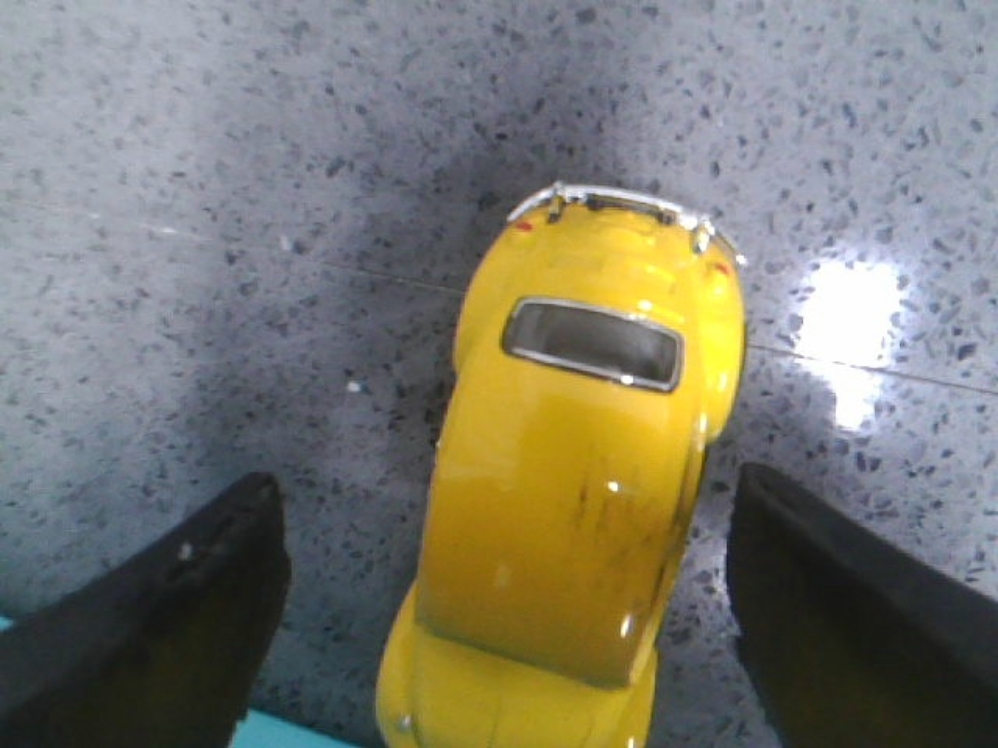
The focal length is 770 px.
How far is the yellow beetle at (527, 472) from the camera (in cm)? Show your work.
Actual size ≈ 3.7 cm
Endpoints: (436, 452), (693, 510)
Size in the image = √((693 − 436)² + (510 − 452)²) = 263 px
Distance from the camera = focal length × actual size ÷ size in the image = 770 × 3.7 ÷ 263 = 10.8 cm
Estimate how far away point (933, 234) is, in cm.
12.9
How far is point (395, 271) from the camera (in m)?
0.145
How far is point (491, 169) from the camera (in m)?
0.140
